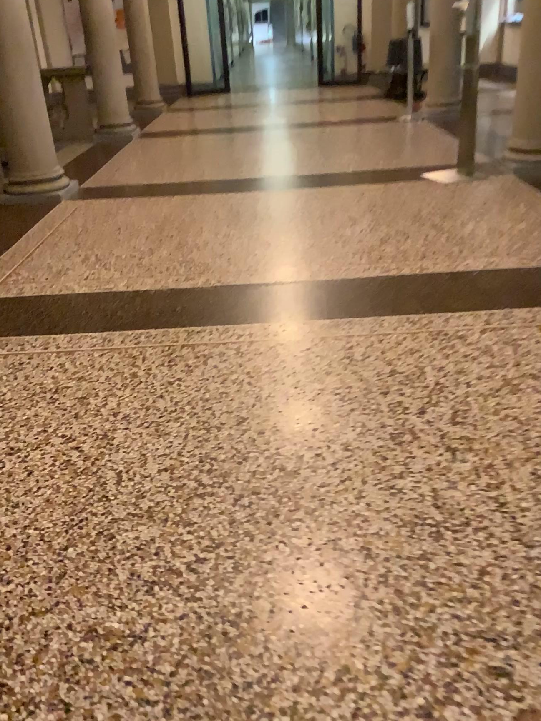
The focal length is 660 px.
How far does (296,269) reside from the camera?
364 centimetres

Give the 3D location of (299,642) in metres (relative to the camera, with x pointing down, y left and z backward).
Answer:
(0.63, -0.07, -1.51)

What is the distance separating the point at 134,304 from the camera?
3357 millimetres

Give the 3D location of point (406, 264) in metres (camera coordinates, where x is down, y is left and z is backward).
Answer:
(-0.53, -0.74, -3.64)

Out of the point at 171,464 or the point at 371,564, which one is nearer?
the point at 371,564

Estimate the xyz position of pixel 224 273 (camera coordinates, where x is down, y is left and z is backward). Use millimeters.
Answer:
(-486, 254, -3675)

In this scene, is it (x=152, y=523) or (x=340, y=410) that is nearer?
(x=152, y=523)

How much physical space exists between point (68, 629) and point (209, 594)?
336 millimetres

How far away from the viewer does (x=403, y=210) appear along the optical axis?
14.8 ft

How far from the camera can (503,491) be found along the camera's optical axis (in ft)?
6.27

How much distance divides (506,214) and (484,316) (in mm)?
1663

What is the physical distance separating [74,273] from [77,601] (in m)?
2.54

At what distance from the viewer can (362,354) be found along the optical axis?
2.71 m

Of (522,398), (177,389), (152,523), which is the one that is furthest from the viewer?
(177,389)

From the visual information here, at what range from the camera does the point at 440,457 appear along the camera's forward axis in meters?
2.07

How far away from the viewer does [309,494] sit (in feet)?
6.43

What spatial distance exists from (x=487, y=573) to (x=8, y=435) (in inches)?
64.2

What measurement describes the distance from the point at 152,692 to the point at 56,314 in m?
2.27

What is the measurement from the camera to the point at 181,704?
139cm

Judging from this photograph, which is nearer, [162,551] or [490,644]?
[490,644]

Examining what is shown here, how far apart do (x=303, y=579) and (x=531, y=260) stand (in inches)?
99.1

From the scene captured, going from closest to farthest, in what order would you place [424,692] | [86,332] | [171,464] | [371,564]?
[424,692], [371,564], [171,464], [86,332]

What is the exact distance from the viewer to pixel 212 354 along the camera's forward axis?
2.79m
